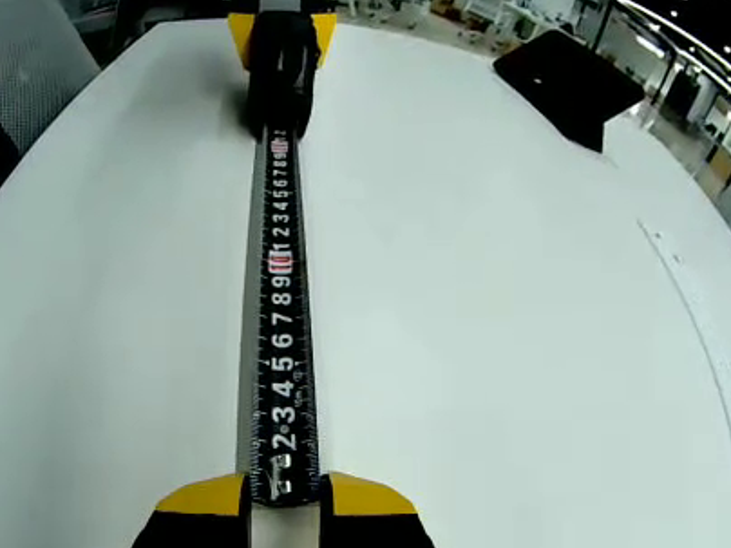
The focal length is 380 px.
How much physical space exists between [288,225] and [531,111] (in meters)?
0.438

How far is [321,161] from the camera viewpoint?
0.253m

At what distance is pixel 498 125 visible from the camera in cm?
38.4

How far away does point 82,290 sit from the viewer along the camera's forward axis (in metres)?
0.147

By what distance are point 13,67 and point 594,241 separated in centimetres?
53.1

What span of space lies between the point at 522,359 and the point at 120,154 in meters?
0.284

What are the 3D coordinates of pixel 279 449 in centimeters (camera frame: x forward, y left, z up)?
(11.6, 2.7, -5.9)

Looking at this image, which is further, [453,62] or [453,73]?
[453,62]

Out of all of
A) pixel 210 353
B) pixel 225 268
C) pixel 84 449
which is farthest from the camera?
pixel 225 268

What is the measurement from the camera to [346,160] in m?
0.262

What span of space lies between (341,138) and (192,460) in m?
0.241

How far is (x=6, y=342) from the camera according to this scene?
4.60 inches

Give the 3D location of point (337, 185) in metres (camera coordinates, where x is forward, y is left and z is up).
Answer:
(0.240, 0.017, 0.057)

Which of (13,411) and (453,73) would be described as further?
(453,73)

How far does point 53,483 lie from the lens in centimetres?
9.2

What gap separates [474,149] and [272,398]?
0.938ft

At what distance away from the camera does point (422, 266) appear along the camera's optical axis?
0.212 metres

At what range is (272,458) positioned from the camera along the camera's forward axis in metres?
0.114

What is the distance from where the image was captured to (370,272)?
20.0 cm

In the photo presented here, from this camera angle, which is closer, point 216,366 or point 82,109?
point 216,366

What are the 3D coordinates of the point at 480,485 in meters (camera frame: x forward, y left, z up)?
(0.142, -0.053, -0.088)

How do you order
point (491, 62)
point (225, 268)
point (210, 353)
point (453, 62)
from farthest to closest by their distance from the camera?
point (491, 62)
point (453, 62)
point (225, 268)
point (210, 353)

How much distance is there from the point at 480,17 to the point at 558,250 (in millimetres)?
4543
